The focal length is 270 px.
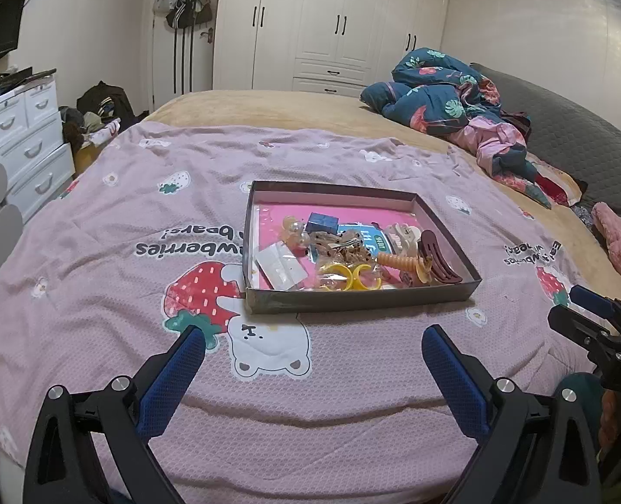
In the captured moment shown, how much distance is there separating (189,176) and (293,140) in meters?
0.310

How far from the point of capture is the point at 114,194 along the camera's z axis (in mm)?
372

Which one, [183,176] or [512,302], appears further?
[183,176]

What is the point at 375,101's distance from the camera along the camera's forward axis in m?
1.307

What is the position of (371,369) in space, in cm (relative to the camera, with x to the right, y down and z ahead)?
(5.9, 11.4, 23.6)

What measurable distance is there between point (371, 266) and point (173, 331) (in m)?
0.235

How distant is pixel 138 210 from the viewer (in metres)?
0.356

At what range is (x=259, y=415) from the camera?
0.609ft

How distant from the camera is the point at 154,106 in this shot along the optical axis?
8.308 feet

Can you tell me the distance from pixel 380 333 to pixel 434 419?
4.38 inches

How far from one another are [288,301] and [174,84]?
3393 millimetres

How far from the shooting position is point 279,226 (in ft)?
1.269

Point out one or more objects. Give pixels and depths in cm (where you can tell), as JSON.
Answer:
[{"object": "shallow grey box", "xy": [356, 301], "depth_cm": 27.7}, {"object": "small blue box", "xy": [322, 223], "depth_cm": 36.5}, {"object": "orange spiral tie", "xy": [403, 264]}, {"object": "clear packet", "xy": [280, 264]}, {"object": "bedspread", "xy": [96, 283], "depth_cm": 24.7}]

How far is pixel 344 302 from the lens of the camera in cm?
27.4

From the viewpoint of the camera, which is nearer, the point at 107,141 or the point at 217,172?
the point at 217,172

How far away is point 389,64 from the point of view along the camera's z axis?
7.331 feet

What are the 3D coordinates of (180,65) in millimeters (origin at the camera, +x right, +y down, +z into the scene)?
(-1519, -2187, 2273)
